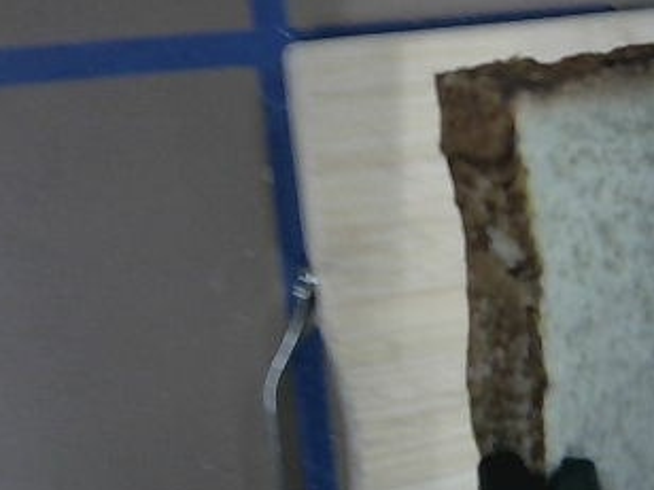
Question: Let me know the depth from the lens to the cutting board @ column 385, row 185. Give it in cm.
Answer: about 29.9 cm

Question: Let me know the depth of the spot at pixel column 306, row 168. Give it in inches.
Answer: about 11.7 in

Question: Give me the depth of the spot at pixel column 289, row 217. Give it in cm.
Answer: about 30.0 cm

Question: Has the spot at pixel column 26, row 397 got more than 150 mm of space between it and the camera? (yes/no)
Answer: yes

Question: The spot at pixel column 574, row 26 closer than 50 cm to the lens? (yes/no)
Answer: yes

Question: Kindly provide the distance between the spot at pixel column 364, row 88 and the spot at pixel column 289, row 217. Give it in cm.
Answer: about 4.5 cm

